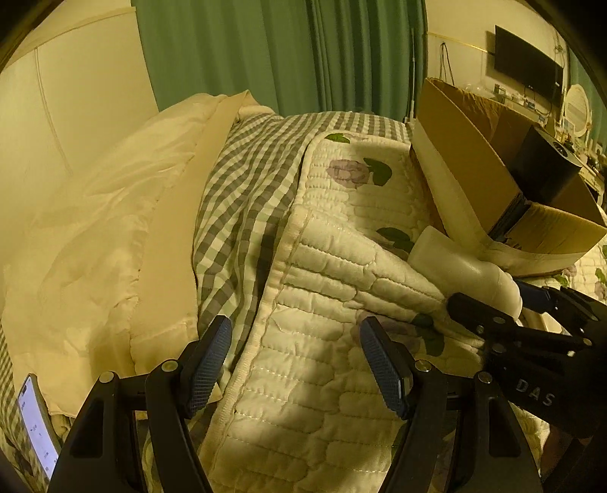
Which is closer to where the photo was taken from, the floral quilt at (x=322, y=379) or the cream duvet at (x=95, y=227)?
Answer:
Pretty sure it's the floral quilt.
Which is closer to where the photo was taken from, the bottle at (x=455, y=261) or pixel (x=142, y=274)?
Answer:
Pretty sure it's the bottle at (x=455, y=261).
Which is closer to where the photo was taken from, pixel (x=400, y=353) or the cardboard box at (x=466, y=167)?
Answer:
Pretty sure it's pixel (x=400, y=353).
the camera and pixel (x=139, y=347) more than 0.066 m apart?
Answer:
Yes.
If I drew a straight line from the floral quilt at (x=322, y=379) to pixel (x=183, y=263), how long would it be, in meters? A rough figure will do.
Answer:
Looks like 0.13 m.
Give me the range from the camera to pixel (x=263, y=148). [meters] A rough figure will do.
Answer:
0.29 m or so.
